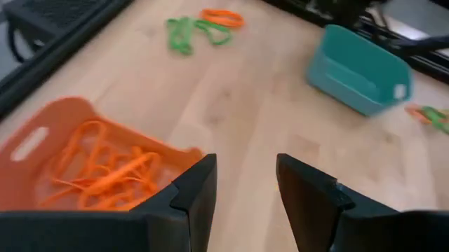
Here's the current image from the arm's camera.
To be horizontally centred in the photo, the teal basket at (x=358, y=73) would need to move left.
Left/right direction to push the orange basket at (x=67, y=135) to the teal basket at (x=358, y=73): right.
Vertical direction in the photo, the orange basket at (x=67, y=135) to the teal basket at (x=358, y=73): up.
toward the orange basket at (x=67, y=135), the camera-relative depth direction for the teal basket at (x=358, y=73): closer
